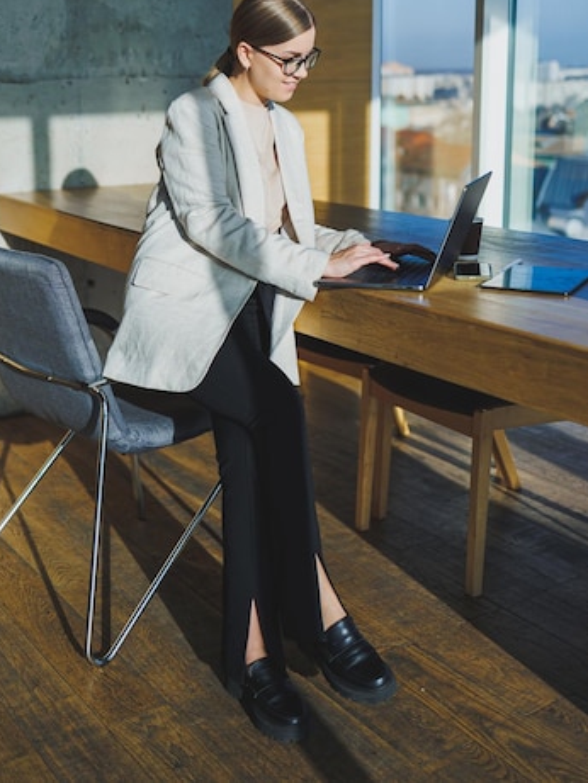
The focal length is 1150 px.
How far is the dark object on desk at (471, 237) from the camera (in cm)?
284.8
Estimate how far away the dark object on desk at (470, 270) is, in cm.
273.0
